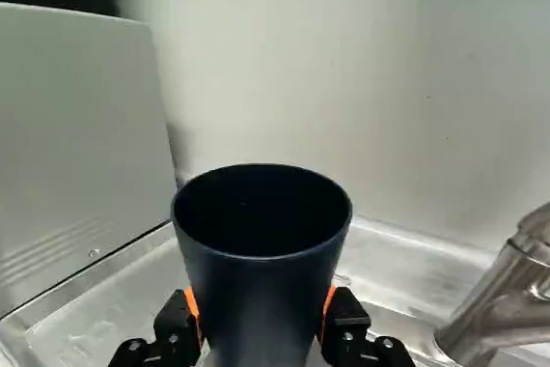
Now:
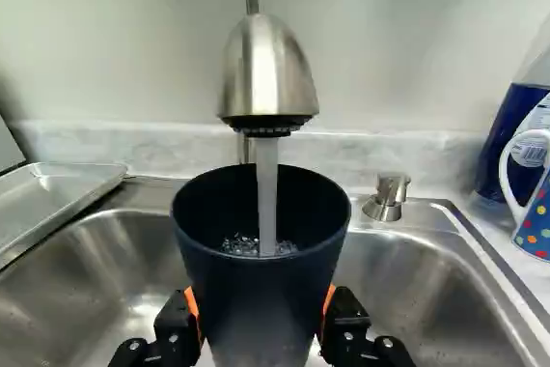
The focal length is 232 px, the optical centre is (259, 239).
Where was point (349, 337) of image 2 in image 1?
on the gripper
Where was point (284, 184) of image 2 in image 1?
moved
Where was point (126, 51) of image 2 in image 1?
[327, 138]
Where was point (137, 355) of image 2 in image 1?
on the gripper
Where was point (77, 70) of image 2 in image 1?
[261, 143]
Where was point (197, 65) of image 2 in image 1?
[413, 169]
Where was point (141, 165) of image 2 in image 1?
hidden
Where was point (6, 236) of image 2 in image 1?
hidden
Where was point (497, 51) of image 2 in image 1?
out of view
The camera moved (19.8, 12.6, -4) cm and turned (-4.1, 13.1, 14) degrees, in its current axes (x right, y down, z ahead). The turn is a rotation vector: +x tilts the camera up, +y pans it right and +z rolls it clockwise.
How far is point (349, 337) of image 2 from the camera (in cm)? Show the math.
Same point in image 1: it moves with the camera, so can't triangulate
Depth ≈ 12.4 cm
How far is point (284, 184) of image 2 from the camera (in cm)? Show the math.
Same point in image 1: it moved, so can't triangulate
Depth ≈ 14.3 cm
